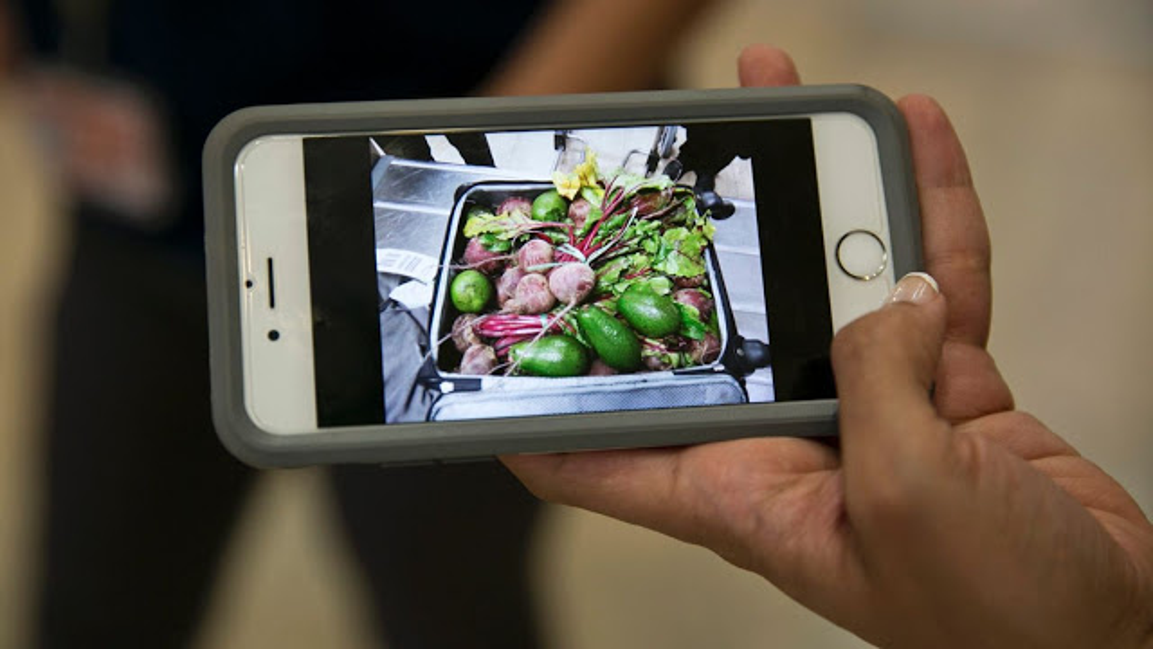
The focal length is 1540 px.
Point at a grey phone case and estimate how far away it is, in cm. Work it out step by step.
Position in the image: (517, 118)
Edge pixels: (209, 323), (912, 204)
Size in the image = √((912 − 209)² + (323 − 204)²) = 713 px
Real size ≈ 14.5 cm
Depth = focal length × real size ÷ size in the image = 1540 × 14.5 ÷ 713 = 31.3 cm
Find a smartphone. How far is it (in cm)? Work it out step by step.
Position in the image: (544, 271)
Edge pixels: (215, 303), (917, 228)
Size in the image = √((917 − 215)² + (303 − 228)²) = 706 px
Real size ≈ 14.6 cm
Depth = focal length × real size ÷ size in the image = 1540 × 14.6 ÷ 706 = 31.8 cm
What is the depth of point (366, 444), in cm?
30.8
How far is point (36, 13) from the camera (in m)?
0.361
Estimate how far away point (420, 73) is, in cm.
35.2
